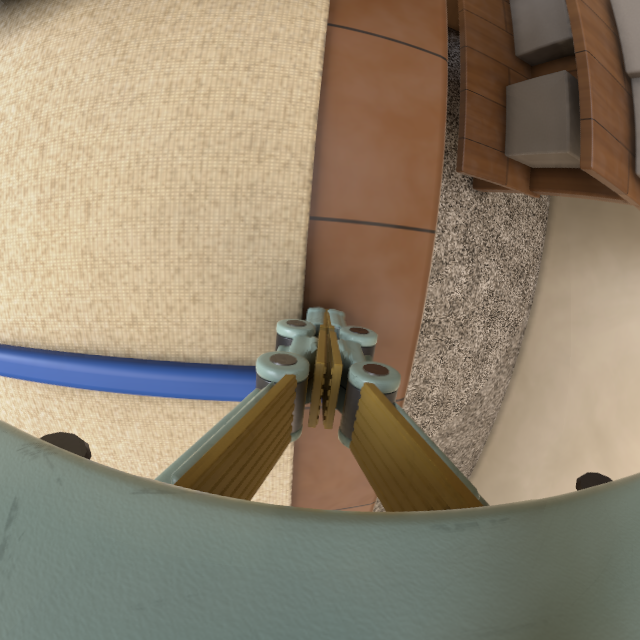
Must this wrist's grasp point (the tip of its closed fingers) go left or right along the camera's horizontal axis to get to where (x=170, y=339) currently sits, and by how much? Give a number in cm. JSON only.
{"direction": "left", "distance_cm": 9.9}

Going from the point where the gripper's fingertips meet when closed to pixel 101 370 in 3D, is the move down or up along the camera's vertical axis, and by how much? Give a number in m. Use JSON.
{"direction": "down", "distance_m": 0.020}

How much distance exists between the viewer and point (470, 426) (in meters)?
1.406

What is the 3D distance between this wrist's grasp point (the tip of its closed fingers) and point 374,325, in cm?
4.9

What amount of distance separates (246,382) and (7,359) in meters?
0.186

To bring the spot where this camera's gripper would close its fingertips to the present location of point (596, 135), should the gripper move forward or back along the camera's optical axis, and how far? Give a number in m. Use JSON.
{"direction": "forward", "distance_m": 0.118}

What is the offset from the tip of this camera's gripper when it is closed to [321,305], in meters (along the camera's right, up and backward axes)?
(-0.001, 0.023, -0.016)

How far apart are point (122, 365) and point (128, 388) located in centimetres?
1.6

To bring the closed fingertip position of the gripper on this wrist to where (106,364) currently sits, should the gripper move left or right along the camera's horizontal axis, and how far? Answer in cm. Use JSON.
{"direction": "left", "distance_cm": 14.2}

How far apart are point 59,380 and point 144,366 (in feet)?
0.229

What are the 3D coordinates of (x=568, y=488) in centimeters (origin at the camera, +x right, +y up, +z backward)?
(104.5, -70.9, -92.7)

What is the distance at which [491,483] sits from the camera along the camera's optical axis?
1402 mm

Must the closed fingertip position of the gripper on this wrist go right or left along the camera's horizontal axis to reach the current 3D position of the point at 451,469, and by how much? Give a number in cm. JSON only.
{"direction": "right", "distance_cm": 3.1}

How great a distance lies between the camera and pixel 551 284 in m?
1.125

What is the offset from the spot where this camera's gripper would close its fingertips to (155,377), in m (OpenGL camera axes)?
(-0.108, -0.023, 0.015)

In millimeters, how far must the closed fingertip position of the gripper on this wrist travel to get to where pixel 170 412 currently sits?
124

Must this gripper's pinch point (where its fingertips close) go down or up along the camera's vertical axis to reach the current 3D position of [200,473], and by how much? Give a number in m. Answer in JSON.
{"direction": "down", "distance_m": 0.019}

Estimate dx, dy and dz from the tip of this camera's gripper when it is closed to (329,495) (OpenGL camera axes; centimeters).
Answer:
(0.7, -16.1, -8.5)

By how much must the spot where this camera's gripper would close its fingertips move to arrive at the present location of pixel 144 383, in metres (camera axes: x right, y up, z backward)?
(-0.116, -0.028, 0.016)

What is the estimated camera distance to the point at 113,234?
0.161 m
